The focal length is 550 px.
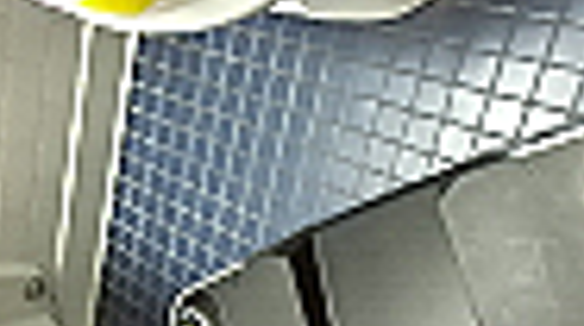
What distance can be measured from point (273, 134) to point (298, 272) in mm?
382

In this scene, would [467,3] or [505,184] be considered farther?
[467,3]

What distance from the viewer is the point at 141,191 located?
1.208m

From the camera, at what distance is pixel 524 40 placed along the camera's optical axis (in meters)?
0.729

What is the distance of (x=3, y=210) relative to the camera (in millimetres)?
1067

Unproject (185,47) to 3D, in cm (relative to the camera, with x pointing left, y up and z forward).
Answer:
(21.2, 22.9, 110.0)

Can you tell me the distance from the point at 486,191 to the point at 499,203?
0.051 feet

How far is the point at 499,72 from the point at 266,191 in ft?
1.445

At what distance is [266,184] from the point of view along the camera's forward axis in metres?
0.993

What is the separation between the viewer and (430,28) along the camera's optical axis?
0.800m

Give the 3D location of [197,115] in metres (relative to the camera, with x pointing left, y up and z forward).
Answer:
(0.187, 0.092, 1.094)

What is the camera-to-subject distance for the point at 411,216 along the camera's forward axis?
0.587 meters

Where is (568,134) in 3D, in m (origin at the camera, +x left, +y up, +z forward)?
(-0.228, 0.023, 0.459)

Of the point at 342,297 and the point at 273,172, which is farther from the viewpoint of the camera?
the point at 273,172

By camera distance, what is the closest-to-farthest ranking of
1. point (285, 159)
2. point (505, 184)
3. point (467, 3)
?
point (505, 184) → point (467, 3) → point (285, 159)

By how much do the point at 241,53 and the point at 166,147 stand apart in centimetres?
27.9

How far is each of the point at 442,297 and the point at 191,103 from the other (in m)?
0.705

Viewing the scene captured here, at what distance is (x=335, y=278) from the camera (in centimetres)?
63.7

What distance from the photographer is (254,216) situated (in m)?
1.016

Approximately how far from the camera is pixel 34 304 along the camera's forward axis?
1155 mm

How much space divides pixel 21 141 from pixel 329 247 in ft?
2.345

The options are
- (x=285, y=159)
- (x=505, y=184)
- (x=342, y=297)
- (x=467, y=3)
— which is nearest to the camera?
(x=505, y=184)

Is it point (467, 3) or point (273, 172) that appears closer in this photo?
point (467, 3)
